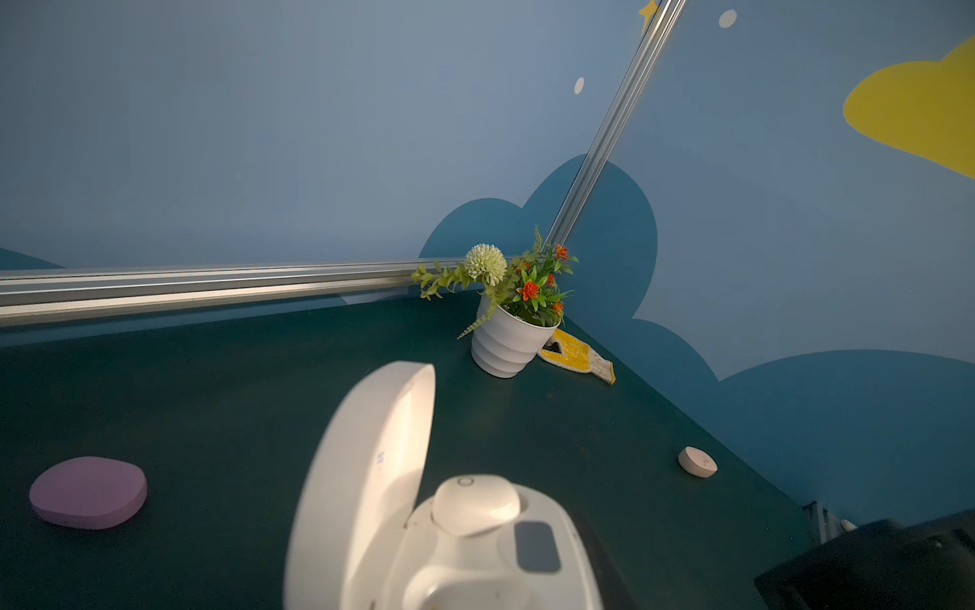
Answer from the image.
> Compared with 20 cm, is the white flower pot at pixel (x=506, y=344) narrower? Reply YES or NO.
YES.
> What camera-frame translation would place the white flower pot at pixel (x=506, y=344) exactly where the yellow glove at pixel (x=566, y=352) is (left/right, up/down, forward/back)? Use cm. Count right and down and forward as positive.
[13.6, 1.8, 17.9]
